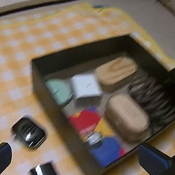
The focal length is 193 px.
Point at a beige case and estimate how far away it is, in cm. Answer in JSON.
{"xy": [127, 115], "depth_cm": 26.1}
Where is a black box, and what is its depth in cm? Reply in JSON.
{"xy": [50, 64], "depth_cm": 28.8}
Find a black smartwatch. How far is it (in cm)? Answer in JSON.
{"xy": [29, 133], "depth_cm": 25.3}
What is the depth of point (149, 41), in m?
0.426
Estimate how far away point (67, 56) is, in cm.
29.9
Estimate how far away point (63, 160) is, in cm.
25.0
